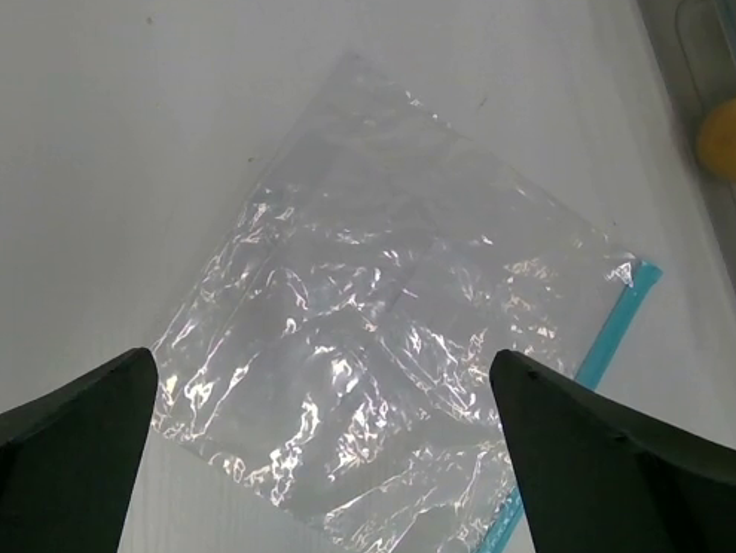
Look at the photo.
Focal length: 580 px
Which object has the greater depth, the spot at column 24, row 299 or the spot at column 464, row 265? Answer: the spot at column 464, row 265
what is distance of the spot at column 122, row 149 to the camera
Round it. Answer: 35 cm
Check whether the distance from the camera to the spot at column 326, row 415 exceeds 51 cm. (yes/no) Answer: no
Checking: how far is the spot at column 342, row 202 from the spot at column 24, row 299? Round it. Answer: 20 cm
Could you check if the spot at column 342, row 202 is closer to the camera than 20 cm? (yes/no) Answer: no
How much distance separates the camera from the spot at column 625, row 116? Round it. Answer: 42 cm
